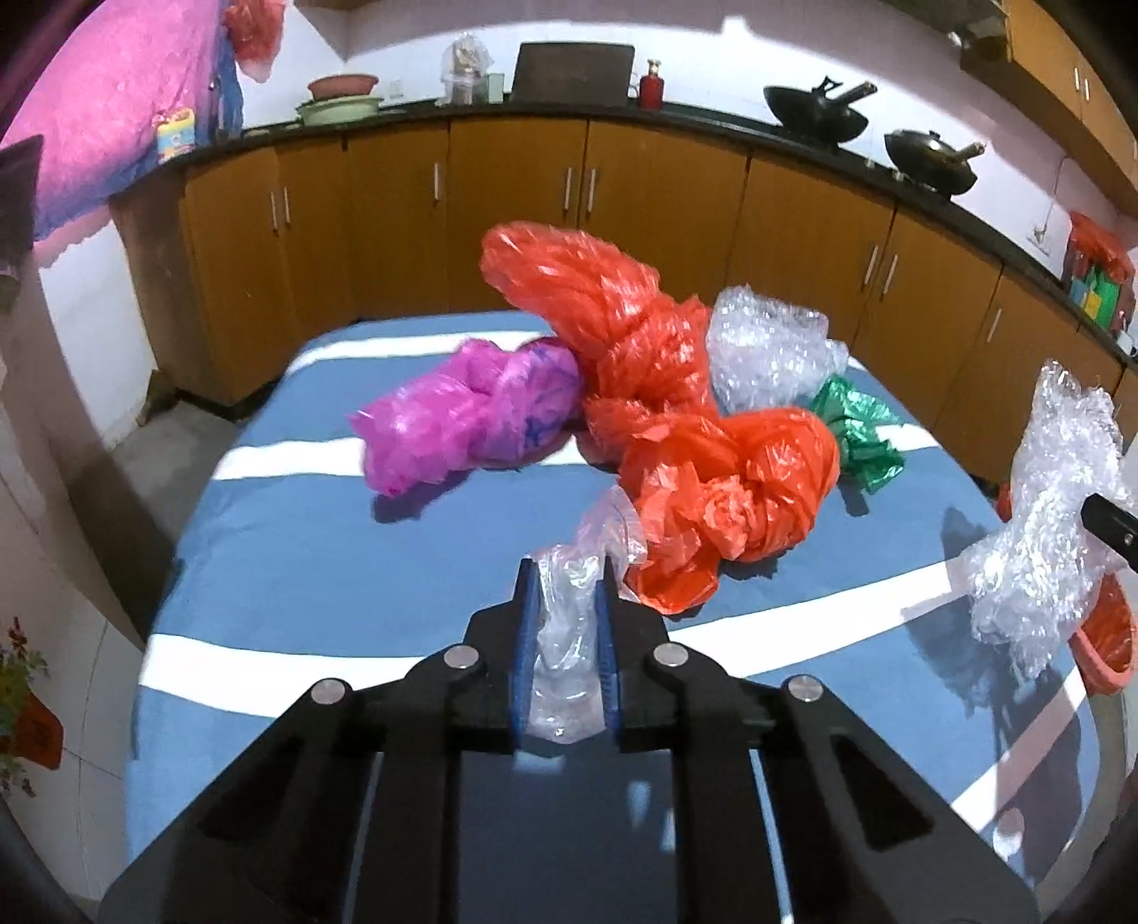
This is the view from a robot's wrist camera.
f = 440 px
Tell me how wide the pink bag near 476,412 is. Use centimetres. Use a full sentence.
Width-wise, the pink bag near 476,412 comes in at 6.3cm.
What's nearer the camera in this picture, the green wrapper near 853,427 or the blue-and-white striped table near 321,554? Use a full sentence.
Looking at the green wrapper near 853,427 and the blue-and-white striped table near 321,554, the camera sits closer to the blue-and-white striped table.
Give the depth of the pink bag near 476,412 relative to the camera. Use centimetres. Use a full sentence.
From the viewpoint of this photo, the pink bag near 476,412 is 20.7cm away.
